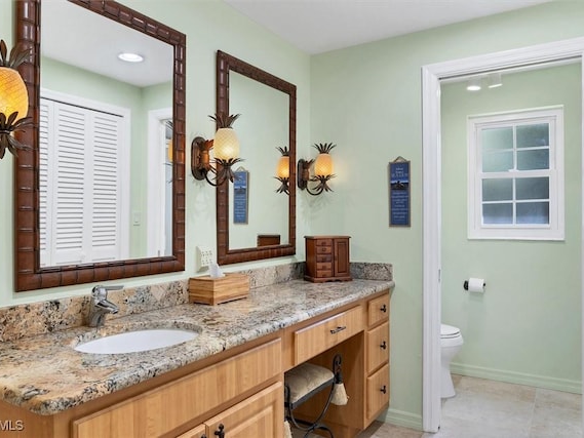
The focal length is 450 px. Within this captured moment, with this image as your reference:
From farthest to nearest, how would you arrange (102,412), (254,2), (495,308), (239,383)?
(495,308) → (254,2) → (239,383) → (102,412)

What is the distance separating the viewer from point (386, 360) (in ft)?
9.06

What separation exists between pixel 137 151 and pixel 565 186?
3.07m

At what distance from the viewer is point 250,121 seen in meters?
2.57

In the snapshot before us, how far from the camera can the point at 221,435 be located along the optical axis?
4.53ft

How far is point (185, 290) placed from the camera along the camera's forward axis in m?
2.05

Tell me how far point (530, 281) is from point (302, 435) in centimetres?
209

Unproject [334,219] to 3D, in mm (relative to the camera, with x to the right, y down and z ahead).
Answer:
(287, 0, 3057)

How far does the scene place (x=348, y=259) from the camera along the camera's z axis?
2.84m

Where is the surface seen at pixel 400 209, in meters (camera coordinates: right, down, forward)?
(0.68, -0.06, 2.79)

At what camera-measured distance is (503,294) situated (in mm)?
3553

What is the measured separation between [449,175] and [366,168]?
121 centimetres

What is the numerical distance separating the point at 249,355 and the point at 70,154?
3.16ft

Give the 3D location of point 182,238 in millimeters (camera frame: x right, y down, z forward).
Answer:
(-512, 91, 2068)

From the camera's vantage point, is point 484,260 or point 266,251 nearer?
point 266,251

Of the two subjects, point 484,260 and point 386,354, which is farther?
point 484,260

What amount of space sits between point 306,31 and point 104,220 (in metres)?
1.75

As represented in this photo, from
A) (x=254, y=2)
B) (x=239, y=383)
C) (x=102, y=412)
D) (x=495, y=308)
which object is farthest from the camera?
(x=495, y=308)

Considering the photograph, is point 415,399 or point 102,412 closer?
point 102,412

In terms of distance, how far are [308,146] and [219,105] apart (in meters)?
0.98

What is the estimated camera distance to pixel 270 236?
8.90ft

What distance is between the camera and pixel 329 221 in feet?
10.1

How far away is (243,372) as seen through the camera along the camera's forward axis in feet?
4.95
